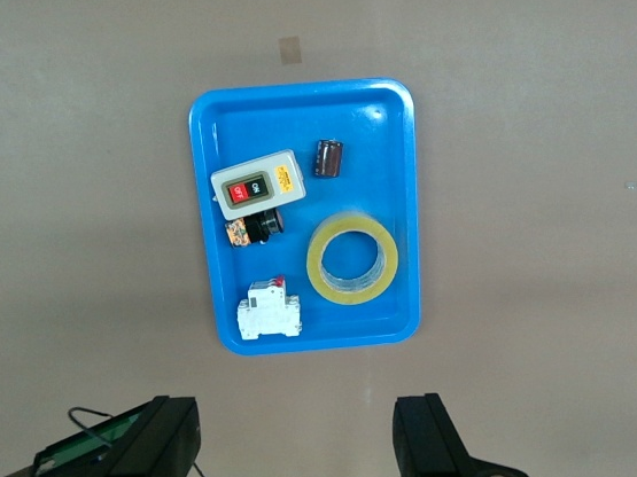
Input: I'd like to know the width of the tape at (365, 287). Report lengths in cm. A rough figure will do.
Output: 11 cm
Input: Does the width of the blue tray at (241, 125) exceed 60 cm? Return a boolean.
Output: false
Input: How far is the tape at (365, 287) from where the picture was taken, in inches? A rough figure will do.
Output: 22 in
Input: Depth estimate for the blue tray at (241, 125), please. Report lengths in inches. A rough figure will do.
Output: 21 in
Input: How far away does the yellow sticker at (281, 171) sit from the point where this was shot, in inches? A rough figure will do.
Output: 20 in
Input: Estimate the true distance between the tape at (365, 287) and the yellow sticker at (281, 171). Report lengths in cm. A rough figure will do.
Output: 18 cm
